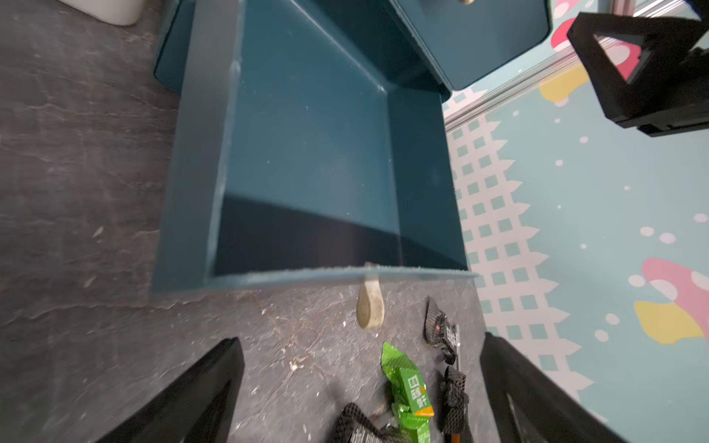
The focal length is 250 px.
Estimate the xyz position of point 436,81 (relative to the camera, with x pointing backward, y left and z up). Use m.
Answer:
(-0.224, -0.071, 0.113)

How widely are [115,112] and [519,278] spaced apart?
74.2 cm

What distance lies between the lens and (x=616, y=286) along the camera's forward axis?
49.6cm

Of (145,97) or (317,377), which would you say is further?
(317,377)

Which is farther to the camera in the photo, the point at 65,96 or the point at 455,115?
the point at 455,115

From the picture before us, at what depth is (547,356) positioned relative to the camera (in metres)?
0.545

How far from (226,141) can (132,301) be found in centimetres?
12.8

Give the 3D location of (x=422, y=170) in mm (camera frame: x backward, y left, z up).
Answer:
(-226, -59, 38)

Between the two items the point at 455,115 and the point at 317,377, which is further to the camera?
the point at 455,115

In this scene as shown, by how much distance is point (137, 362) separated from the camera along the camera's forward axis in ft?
0.424

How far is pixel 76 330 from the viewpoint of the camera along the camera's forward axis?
0.385 ft

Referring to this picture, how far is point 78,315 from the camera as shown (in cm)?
11.9

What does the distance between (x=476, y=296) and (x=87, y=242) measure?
63.8 centimetres

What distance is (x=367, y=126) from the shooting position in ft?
0.741

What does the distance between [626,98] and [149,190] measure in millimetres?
347

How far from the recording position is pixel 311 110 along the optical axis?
17.6cm

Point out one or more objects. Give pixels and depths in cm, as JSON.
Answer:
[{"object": "green cookie", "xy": [408, 388], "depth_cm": 25.2}]

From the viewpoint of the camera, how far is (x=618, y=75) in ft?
0.615
